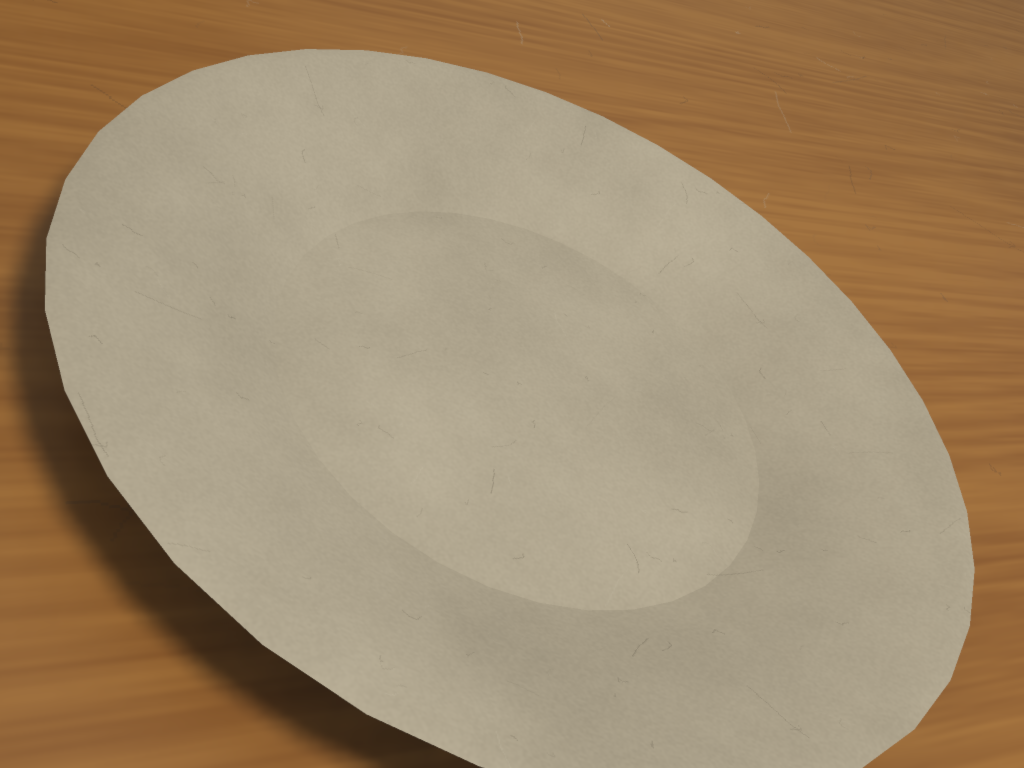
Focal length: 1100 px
the plate at (506, 420) depth estimate - 20.9 cm
range to the point at (793, 758) - 16.3 cm
range to the point at (800, 461) - 23.1 cm
est. distance the plate at (506, 420) to the point at (793, 758) - 8.0 cm
the point at (133, 632) compared to the point at (555, 473), nearer - the point at (133, 632)
the point at (316, 317) distance to camera - 20.8 cm
